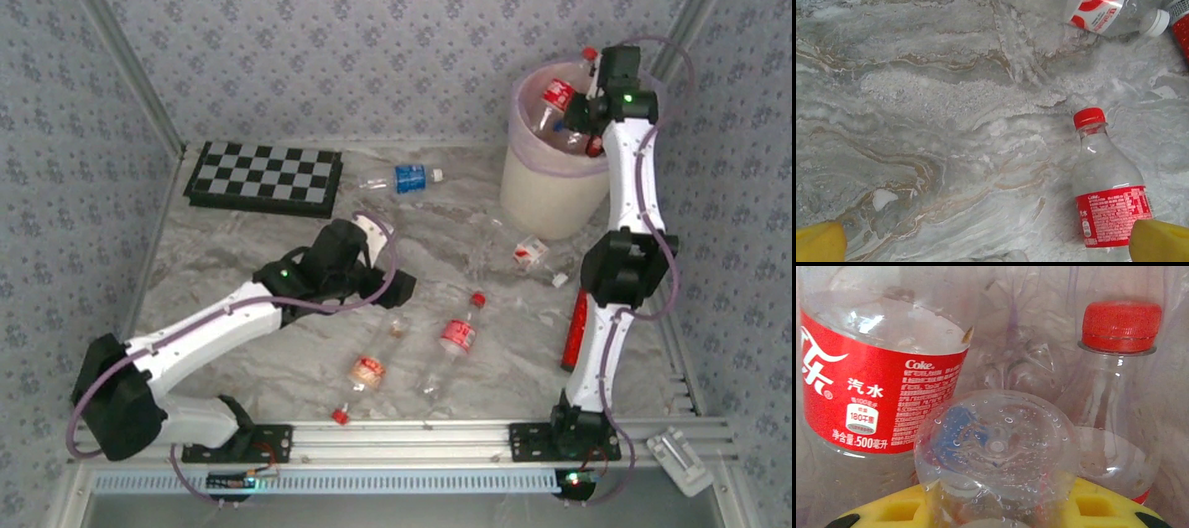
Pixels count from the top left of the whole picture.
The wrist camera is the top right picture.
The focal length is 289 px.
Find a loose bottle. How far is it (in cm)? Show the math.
Location: (1108, 210)
Opposite edges: (1079, 215), (1147, 200)
Apparent span = sqrt((1147 - 1079)^2 + (215 - 200)^2) = 70 px
Real span ≈ 5.7 cm
Depth = focal length * real span / apparent span = 289 * 5.7 / 70 = 23.5 cm
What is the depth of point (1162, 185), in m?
0.319
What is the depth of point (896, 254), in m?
0.246
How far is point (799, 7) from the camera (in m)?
0.316
